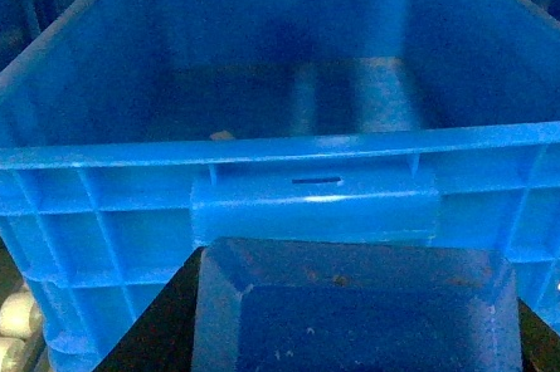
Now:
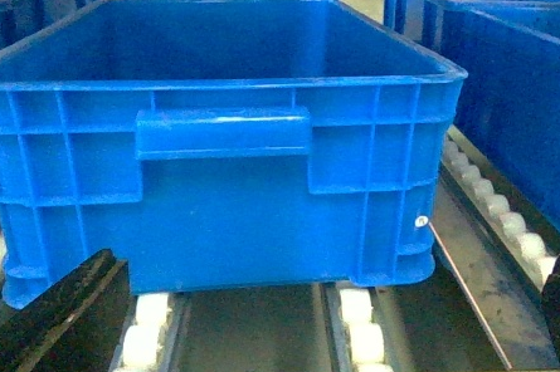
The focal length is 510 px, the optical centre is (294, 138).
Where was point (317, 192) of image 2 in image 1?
hidden
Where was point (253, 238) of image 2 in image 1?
hidden
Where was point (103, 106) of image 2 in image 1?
[145, 178]
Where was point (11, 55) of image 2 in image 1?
[25, 72]
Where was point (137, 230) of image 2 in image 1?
hidden
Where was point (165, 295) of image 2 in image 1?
hidden
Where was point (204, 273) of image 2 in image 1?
hidden
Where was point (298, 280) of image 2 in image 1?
hidden
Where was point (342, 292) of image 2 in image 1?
hidden
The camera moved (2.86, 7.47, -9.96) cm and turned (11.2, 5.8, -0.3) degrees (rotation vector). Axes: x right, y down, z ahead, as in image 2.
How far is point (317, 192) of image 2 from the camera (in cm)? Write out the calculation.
Same point in image 1: hidden, so can't triangulate
Depth by eye: about 33.4 cm
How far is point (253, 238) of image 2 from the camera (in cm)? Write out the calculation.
Same point in image 1: hidden, so can't triangulate
Depth by eye: about 34.9 cm
